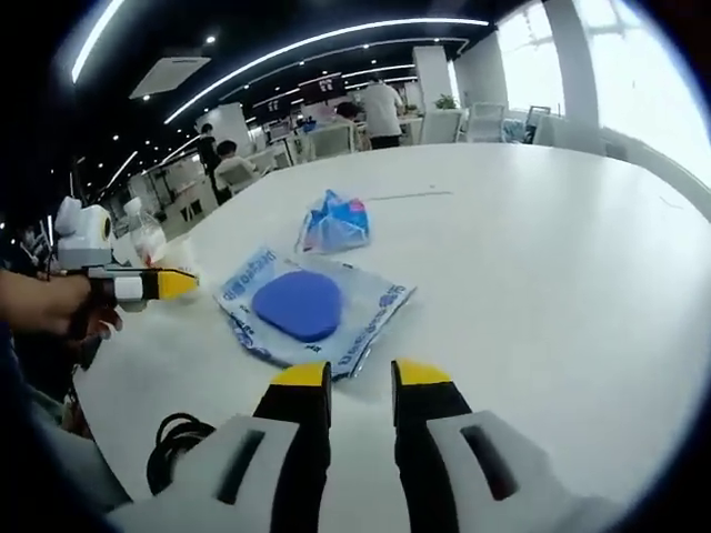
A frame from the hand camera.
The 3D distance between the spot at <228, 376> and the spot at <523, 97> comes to 447 centimetres.
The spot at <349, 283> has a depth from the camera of 23 centimetres.
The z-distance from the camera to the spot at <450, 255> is 25 centimetres.
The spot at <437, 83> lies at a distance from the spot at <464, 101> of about 85 centimetres.
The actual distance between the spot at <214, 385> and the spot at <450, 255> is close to 28 centimetres.
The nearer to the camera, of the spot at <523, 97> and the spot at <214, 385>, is the spot at <214, 385>.
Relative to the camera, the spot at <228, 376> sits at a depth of 17 centimetres.
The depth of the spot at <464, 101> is 425 centimetres.
